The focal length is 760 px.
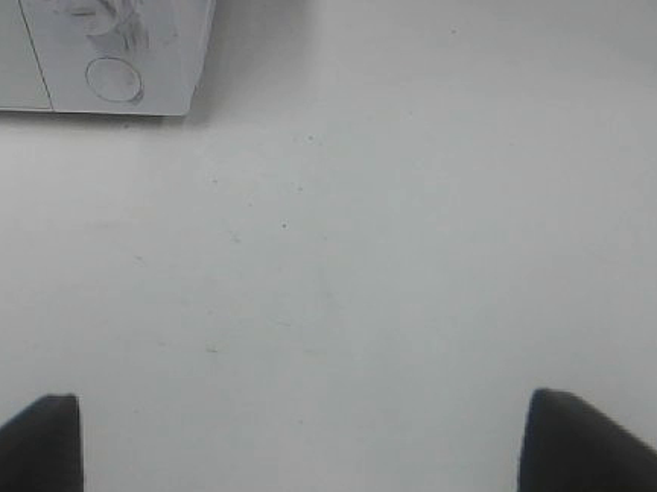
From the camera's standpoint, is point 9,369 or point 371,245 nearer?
point 9,369

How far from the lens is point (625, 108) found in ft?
1.864

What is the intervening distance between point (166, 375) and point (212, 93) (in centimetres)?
24.0

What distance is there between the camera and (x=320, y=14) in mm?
632

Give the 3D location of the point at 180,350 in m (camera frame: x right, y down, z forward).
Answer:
(-0.082, 0.057, 0.416)

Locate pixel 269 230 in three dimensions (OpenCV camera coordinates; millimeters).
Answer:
(-37, -10, 474)

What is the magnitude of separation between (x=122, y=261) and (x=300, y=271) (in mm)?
108

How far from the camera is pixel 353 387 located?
1.326 feet

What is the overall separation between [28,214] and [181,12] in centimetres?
16.0

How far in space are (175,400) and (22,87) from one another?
246 millimetres

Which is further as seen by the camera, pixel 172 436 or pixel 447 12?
pixel 447 12

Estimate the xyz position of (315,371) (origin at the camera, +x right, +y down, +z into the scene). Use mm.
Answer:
(-7, 68, 410)

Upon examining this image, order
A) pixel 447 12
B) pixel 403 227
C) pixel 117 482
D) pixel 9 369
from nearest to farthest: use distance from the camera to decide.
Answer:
pixel 117 482 → pixel 9 369 → pixel 403 227 → pixel 447 12

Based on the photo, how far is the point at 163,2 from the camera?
44.9cm

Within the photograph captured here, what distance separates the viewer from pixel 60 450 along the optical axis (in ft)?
0.346

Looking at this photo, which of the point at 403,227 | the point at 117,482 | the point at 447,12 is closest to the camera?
the point at 117,482

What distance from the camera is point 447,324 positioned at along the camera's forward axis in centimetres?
43.3

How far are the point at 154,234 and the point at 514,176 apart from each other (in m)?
0.241

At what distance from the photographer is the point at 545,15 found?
0.642 m

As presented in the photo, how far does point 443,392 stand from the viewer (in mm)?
405

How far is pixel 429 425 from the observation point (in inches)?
15.43

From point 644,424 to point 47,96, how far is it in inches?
16.24

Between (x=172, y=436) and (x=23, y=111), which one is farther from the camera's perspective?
(x=23, y=111)
